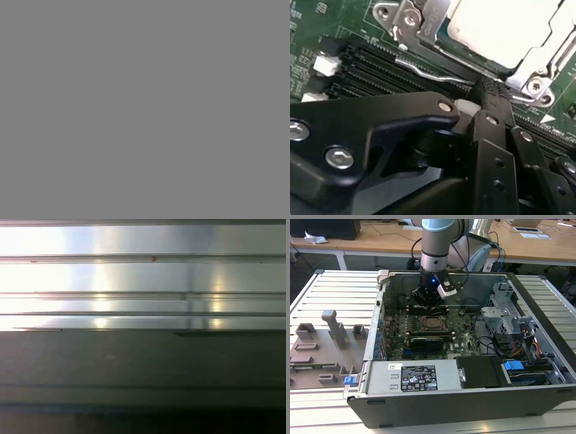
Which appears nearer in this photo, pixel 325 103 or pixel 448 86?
pixel 325 103

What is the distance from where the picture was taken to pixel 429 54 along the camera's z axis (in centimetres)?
15.5

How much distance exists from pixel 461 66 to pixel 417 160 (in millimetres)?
66

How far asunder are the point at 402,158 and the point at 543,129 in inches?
3.95

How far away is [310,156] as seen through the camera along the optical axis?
0.07 m

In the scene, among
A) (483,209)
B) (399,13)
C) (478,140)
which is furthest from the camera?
(399,13)

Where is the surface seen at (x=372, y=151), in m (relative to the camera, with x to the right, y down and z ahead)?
(-0.017, 0.012, 0.091)

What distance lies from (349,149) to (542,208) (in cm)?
5.3

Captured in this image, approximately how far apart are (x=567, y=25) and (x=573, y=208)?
9.1cm

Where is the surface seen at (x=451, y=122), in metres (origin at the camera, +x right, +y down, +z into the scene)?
(0.007, 0.005, 0.107)

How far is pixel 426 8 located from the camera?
0.14 m

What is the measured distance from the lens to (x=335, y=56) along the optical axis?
0.482ft

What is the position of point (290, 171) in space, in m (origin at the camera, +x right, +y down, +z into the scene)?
(-0.030, 0.013, 0.068)

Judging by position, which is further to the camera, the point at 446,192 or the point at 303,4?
the point at 303,4

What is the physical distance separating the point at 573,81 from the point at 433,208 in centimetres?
12.0

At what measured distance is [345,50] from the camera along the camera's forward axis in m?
0.14

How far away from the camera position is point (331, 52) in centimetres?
14.3

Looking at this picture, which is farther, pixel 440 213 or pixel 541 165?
pixel 541 165

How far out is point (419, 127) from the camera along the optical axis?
0.329 ft

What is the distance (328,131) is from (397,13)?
8.3cm

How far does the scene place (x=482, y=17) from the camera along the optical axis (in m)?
0.14

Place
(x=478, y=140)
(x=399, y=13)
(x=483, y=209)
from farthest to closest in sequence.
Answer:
(x=399, y=13) → (x=478, y=140) → (x=483, y=209)

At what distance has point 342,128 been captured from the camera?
0.265 feet
